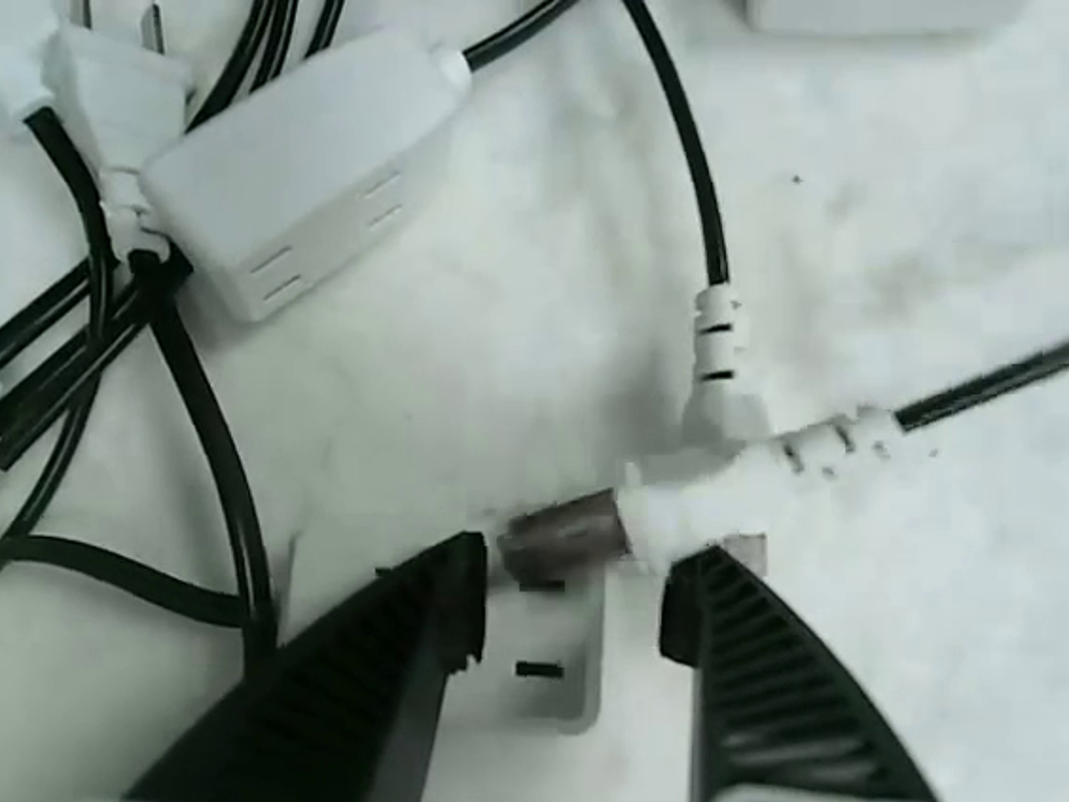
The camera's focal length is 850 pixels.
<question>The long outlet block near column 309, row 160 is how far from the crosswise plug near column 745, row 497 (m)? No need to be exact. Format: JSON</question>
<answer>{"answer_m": 0.08}</answer>
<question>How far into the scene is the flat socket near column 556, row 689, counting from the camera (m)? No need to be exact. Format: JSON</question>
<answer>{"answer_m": 0.14}</answer>
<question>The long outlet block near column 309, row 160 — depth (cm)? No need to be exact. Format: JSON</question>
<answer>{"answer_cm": 13}</answer>
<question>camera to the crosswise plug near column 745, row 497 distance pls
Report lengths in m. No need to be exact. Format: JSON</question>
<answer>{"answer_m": 0.13}</answer>
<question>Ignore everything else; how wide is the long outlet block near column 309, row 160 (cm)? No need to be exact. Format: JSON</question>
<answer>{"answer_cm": 3}</answer>
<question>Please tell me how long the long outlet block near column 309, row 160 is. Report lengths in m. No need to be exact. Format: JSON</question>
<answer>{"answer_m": 0.06}</answer>
